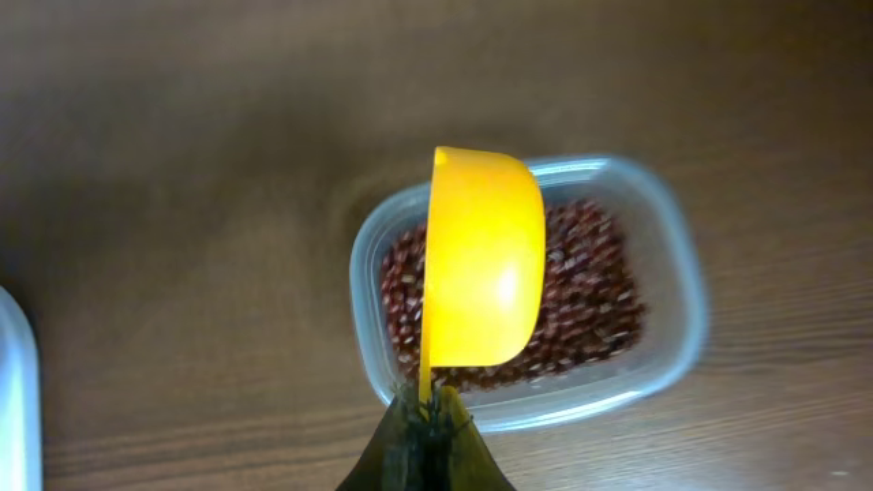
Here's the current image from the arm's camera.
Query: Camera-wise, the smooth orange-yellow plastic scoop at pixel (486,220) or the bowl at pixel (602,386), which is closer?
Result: the smooth orange-yellow plastic scoop
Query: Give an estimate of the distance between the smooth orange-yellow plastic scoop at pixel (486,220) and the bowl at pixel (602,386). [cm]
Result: 14.1 cm
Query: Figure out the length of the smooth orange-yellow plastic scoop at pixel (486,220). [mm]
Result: 52 mm
